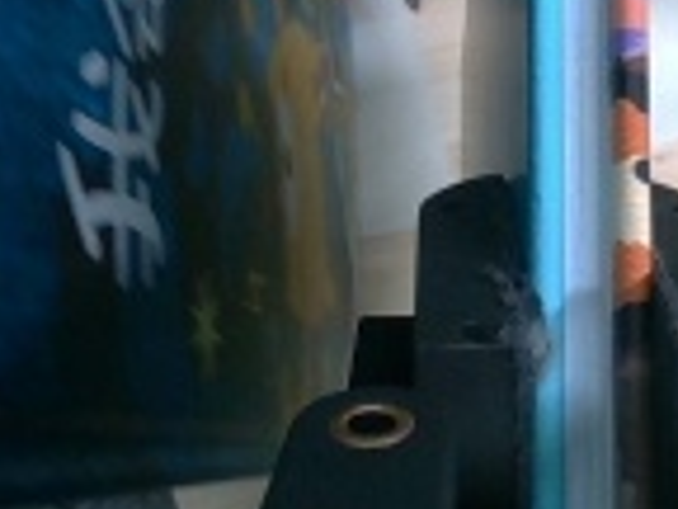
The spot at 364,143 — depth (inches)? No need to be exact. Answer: Around 15 inches.
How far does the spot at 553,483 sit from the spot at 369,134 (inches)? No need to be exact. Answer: Around 12 inches.
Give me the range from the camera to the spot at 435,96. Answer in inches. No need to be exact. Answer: Around 15 inches.
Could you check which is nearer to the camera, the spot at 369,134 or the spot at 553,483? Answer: The spot at 553,483.
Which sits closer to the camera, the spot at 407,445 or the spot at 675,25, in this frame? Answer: The spot at 407,445.
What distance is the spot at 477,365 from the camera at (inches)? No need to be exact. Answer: Around 3 inches.
